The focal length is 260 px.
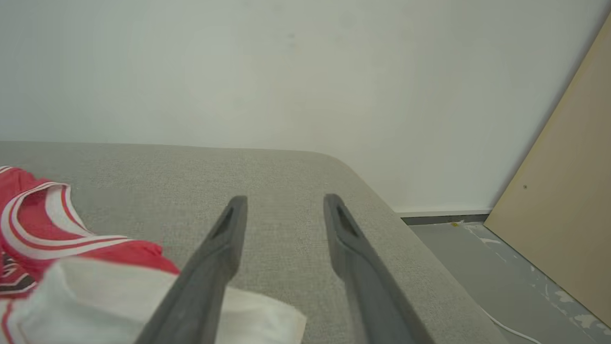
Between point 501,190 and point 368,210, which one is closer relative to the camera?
point 368,210

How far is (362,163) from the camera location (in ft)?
2.588

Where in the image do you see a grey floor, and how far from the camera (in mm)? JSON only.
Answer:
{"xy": [483, 280], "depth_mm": 883}

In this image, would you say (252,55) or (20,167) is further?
(252,55)

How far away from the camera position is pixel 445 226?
113.2cm

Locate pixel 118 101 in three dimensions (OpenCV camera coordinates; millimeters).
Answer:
(-401, -152, 542)

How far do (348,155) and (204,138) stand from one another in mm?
397

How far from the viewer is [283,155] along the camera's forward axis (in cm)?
48.4

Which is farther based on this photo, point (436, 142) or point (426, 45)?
point (436, 142)

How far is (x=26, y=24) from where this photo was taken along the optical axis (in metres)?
0.446

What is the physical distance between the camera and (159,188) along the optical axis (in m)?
0.302

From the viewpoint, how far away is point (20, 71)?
0.470 metres

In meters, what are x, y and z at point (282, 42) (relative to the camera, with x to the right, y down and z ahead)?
(-0.050, -0.284, 0.587)

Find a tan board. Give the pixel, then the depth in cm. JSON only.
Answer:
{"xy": [577, 197], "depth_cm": 86.7}

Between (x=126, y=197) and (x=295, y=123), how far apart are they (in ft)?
1.515

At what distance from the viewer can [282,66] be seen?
608mm

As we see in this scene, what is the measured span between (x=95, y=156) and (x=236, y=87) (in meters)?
0.336

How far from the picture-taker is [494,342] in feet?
0.718

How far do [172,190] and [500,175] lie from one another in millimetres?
1151

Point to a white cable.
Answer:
(514,331)

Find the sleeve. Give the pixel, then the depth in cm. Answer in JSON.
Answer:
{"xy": [90, 302], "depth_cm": 15.9}
